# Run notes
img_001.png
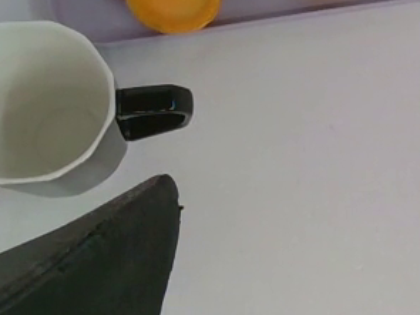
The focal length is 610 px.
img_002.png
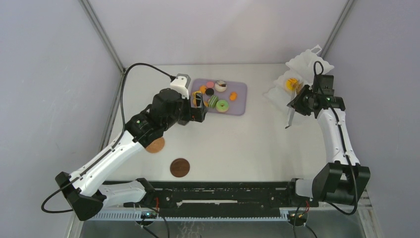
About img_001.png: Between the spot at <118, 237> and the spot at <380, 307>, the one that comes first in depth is the spot at <118, 237>.
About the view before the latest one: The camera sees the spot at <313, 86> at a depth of 43.6 centimeters.
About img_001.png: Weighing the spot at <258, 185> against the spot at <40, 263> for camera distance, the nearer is the spot at <40, 263>.
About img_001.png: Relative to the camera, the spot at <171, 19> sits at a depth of 42.0 centimeters.
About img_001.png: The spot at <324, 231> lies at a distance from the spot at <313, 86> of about 10.4 centimeters.
